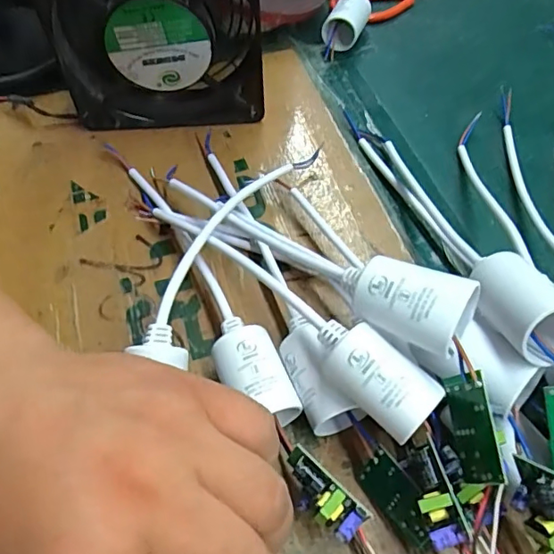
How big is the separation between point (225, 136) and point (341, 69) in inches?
4.51

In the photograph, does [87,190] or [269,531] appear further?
[87,190]

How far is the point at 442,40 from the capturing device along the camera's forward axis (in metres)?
0.417

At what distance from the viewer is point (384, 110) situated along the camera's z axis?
1.196 feet

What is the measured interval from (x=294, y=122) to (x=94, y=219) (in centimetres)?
14.5

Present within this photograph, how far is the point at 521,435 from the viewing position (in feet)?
0.657

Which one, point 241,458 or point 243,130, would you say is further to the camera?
point 243,130

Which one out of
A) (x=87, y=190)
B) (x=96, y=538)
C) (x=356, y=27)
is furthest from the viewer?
(x=356, y=27)

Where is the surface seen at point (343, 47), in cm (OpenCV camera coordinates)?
(5.2, -17.8, 40.2)

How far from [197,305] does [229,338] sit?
0.156 ft

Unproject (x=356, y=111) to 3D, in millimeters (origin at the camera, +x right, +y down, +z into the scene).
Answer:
(56, -117, 368)

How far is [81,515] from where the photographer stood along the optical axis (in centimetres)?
14.9

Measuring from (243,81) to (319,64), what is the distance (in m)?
0.082

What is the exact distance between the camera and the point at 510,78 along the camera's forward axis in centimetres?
38.8

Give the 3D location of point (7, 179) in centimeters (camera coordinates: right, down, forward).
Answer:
(-16.7, -6.1, 33.4)

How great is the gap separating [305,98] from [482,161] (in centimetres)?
13.0

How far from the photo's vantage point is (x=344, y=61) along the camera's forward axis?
15.76 inches

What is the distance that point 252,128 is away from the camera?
35.4 centimetres

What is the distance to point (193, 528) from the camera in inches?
6.15

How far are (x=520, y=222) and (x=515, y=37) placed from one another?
0.661ft

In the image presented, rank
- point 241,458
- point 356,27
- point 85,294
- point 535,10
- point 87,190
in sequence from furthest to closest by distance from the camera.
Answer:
point 535,10 > point 356,27 > point 87,190 > point 85,294 > point 241,458

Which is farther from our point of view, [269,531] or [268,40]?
[268,40]

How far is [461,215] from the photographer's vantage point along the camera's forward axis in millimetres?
316
